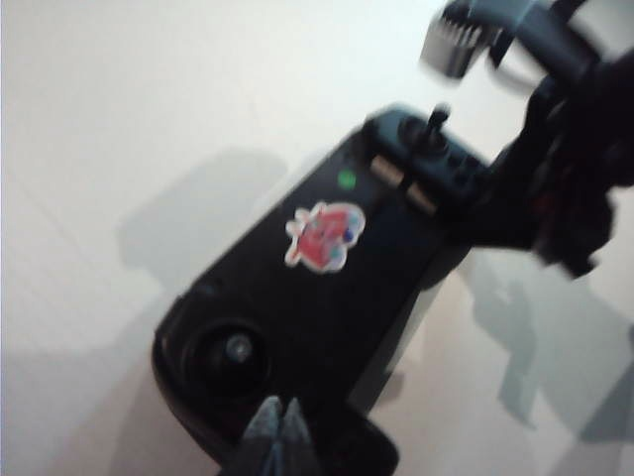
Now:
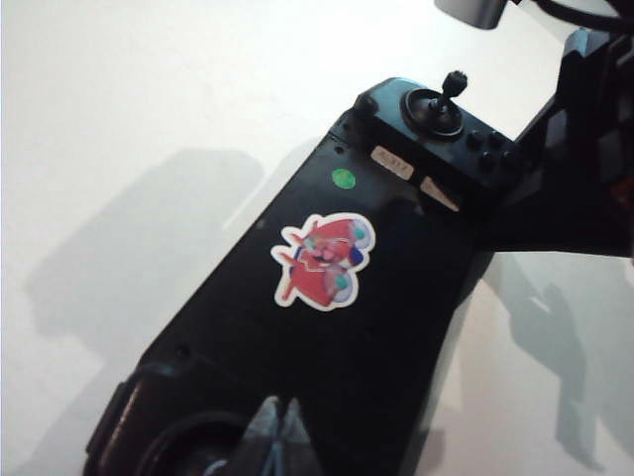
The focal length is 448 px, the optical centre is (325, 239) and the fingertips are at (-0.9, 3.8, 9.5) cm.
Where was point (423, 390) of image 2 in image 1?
[383, 333]
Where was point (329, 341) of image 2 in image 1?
[320, 293]
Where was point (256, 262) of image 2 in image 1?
[274, 231]
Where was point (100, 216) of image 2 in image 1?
[165, 192]
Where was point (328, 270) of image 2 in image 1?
[326, 243]
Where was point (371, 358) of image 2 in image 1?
[349, 308]
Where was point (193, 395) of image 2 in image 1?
[224, 309]
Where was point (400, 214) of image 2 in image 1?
[387, 210]
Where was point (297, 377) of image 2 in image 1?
[294, 312]
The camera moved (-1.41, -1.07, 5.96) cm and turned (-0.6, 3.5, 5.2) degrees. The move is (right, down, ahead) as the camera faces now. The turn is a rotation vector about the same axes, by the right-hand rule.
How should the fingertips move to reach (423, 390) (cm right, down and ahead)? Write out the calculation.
In image 1: (383, 333)
Lens distortion: small
With the camera's turn undone = (383, 333) rotated by (0.6, -3.5, -5.2) degrees = (363, 323)
Disparity in y = 323 - 390 = -67 px
Pixels from centre = 323 - 239 = 84 px
Depth = (focal length * move down - pixels from centre * move ahead) / disparity = (448 * (-1.07) - 84 * 5.96) / (-67) = (-479.36 - 500.64) / (-67) = -980 / (-67) = 14.6 cm
Right of the camera = (x - centre x) * depth / focal length = (423 - 325) * 14.6 / 448 = 3.2 cm
Down from the camera = (y - centre y) * depth / focal length = (390 - 239) * 14.6 / 448 = 4.9 cm
Offset = (right, down, depth) - fingertips = (3.2, 4.9, 14.6) - (-0.9, 3.8, 9.5) = (4.1, 1.1, 5.1) cm
If I closed now, would that point be between the fingertips? no
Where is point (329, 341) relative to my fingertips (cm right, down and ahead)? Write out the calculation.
In image 1: (320, 293)
Lens distortion: small
With the camera's turn undone = (320, 293) rotated by (0.6, -3.5, -5.2) degrees = (297, 290)
Disparity in y = 290 - 341 = -51 px
Pixels from centre = 290 - 239 = 51 px
Depth = (focal length * move down - pixels from centre * move ahead) / disparity = (448 * (-1.07) - 51 * 5.96) / (-51) = (-479.36 - 303.96) / (-51) = -783.32 / (-51) = 15.4 cm
Right of the camera = (x - centre x) * depth / focal length = (329 - 325) * 15.4 / 448 = 0.1 cm
Down from the camera = (y - centre y) * depth / focal length = (341 - 239) * 15.4 / 448 = 3.5 cm
Offset = (right, down, depth) - fingertips = (0.1, 3.5, 15.4) - (-0.9, 3.8, 9.5) = (1.0, -0.3, 5.9) cm
If I closed now, would that point be between the fingertips? no
